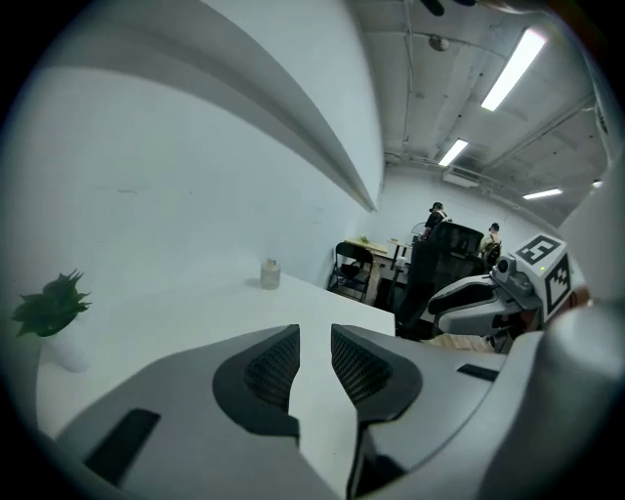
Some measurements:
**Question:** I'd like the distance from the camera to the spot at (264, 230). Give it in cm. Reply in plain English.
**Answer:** Roughly 67 cm.

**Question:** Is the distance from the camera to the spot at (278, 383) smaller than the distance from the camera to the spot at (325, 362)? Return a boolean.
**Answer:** true

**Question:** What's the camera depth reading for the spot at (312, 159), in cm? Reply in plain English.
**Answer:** 86 cm or so.

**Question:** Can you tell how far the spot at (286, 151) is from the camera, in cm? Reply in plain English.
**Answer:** Estimated at 65 cm.

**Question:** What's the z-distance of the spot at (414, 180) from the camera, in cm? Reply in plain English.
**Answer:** Looks like 366 cm.

